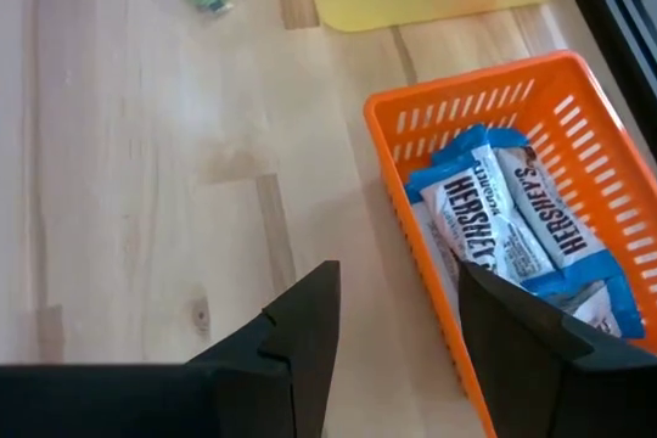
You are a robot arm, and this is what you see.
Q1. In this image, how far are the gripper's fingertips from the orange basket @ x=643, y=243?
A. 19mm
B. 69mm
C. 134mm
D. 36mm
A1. C.

